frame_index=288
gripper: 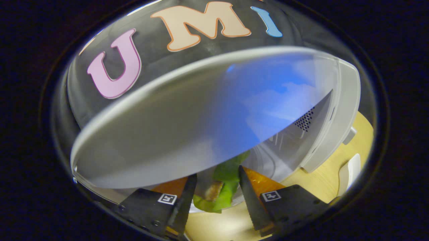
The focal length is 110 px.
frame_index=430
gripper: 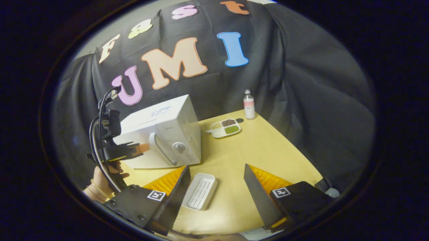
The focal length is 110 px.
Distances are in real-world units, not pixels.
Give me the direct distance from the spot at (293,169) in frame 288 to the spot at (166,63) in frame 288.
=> 46.9 cm
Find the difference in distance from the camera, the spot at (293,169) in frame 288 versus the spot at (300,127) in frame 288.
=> 3.9 cm
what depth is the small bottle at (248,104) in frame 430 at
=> 57.2 cm
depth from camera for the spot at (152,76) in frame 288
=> 28.8 cm
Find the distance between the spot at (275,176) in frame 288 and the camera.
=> 15.6 cm
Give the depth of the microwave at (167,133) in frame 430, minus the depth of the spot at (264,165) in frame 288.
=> 12.8 cm
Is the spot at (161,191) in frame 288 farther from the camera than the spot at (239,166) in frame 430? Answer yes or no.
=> no
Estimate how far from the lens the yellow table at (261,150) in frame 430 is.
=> 39.7 cm
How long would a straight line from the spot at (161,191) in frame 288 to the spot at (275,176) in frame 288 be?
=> 19.2 cm
